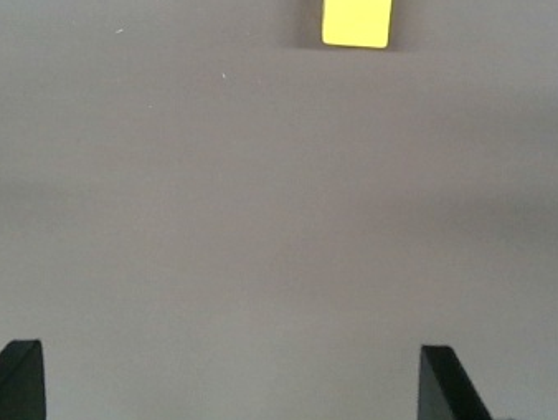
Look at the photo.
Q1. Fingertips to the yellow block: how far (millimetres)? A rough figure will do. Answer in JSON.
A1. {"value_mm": 364}

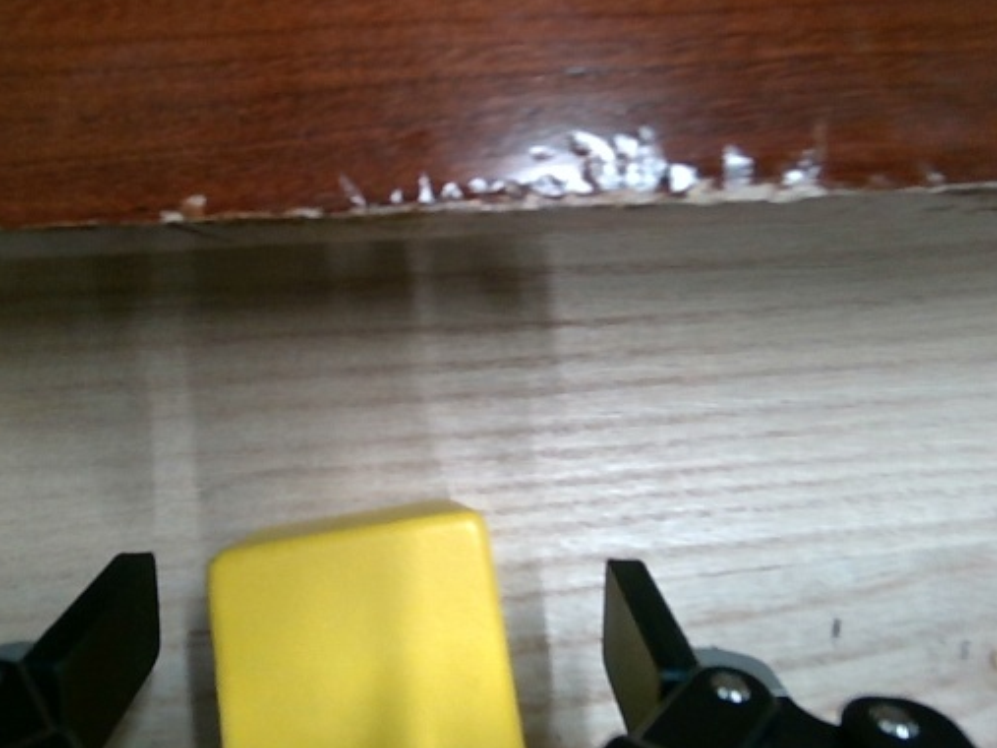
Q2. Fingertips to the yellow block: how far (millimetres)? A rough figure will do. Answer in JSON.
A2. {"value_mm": 32}

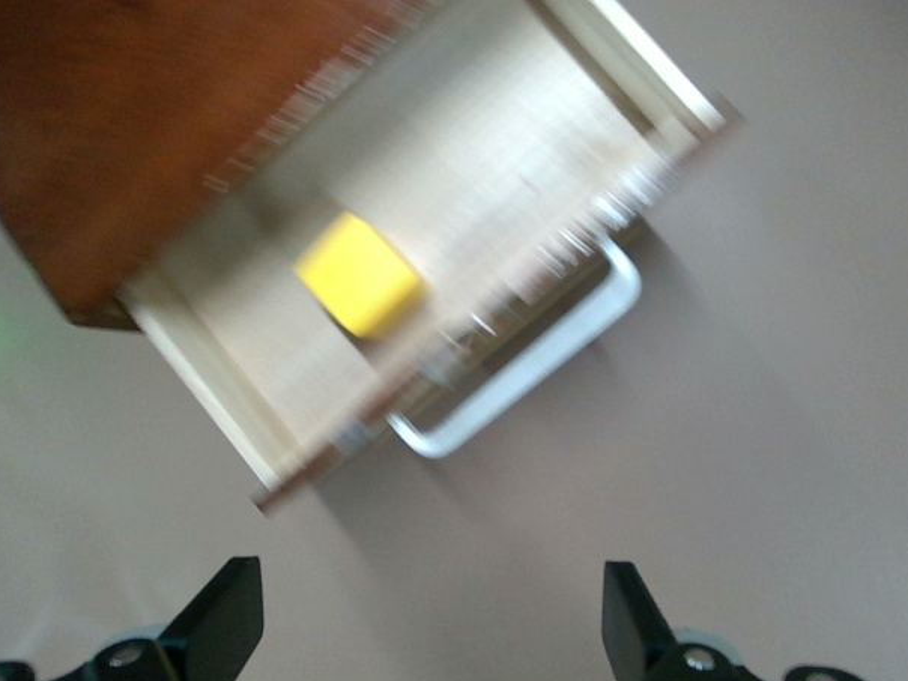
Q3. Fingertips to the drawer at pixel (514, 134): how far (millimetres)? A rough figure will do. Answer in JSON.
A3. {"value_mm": 290}

